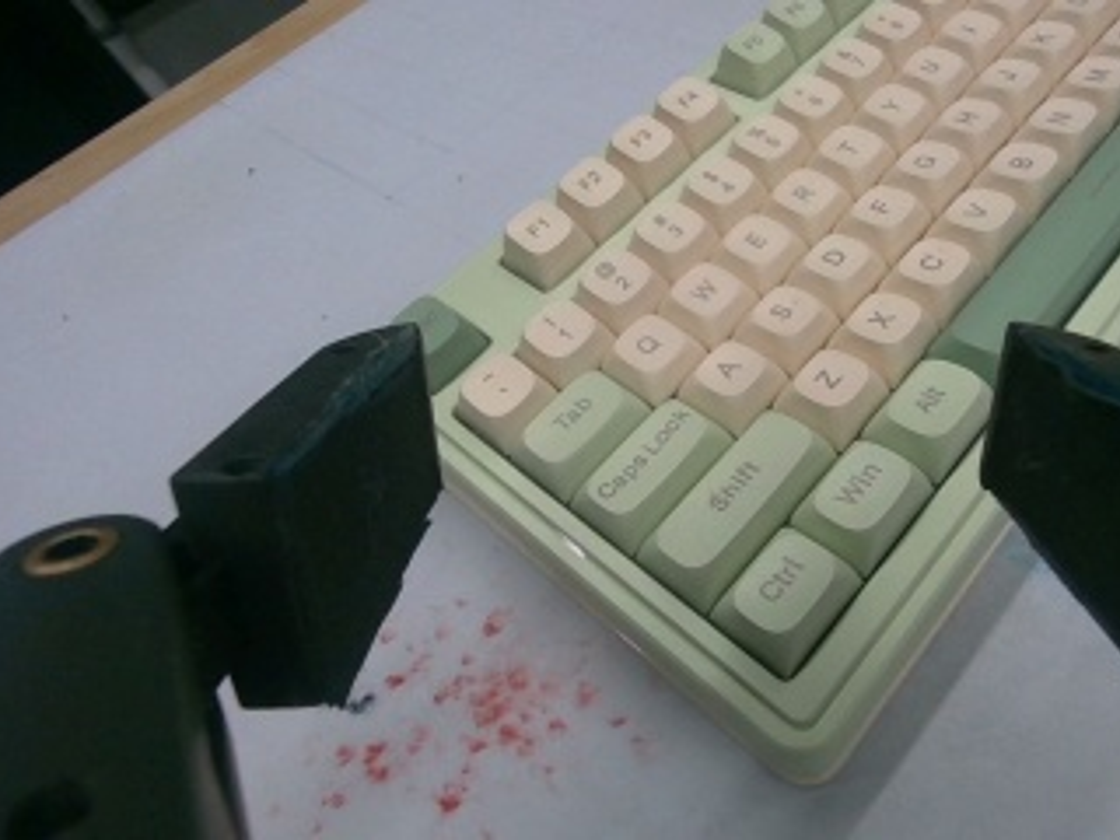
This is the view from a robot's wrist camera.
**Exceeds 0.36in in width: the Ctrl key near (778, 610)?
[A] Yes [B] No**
[A] Yes

